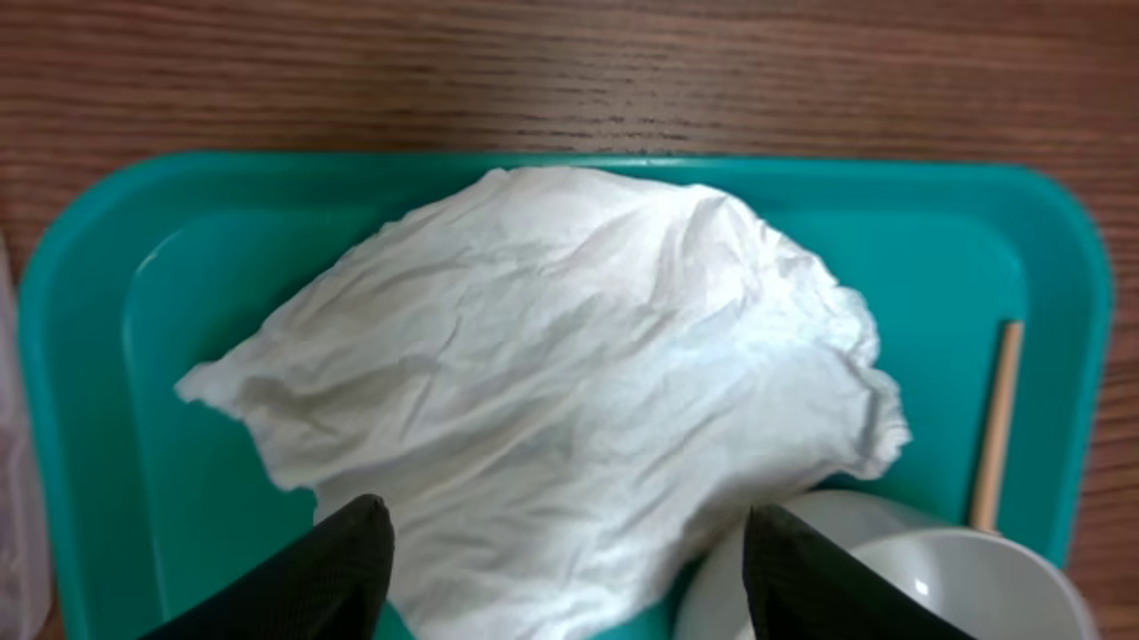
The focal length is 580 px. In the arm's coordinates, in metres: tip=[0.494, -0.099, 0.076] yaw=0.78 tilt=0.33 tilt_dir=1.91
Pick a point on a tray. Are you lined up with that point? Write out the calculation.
Tray: at (191, 240)
Spot straight below the gripper: (533, 405)
Gap right in the picture ≈ -0.089 m
Gap up in the picture ≈ 0.045 m
Picture right, in the arm's axes = (cos(yaw), sin(yaw)) = (cos(0.78), sin(0.78)) = (0.711, 0.703)
Picture up, in the arm's axes = (-sin(yaw), cos(yaw)) = (-0.703, 0.711)
Move = gap right × picture right + gap up × picture up = -0.089 × (0.711, 0.703) + 0.045 × (-0.703, 0.711) = (-0.095, -0.031) m
Goal = tip + move = (0.494, -0.099) + (-0.095, -0.031) = (0.399, -0.130) m
Distance to move = √((-0.095)² + (-0.031)²) = 0.100 m
Lined up (within 0.02 m)? 0.100 ≥ 0.02, so no
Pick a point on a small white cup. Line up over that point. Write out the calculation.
Small white cup: at (963, 569)
Spot straight below the gripper: (533, 405)
Gap right in the picture ≈ 0.130 m
Gap up in the picture ≈ -0.052 m
Picture right, in the arm's axes = (cos(yaw), sin(yaw)) = (cos(0.78), sin(0.78)) = (0.711, 0.703)
Picture up, in the arm's axes = (-sin(yaw), cos(yaw)) = (-0.703, 0.711)
Move = gap right × picture right + gap up × picture up = 0.130 × (0.711, 0.703) + (-0.052) × (-0.703, 0.711) = (0.129, 0.054) m
Goal = tip + move = (0.494, -0.099) + (0.129, 0.054) = (0.623, -0.045) m
Distance to move = √(0.129² + 0.054²) = 0.140 m
Already lined up (within 0.02 m)? 0.140 ≥ 0.02, so no
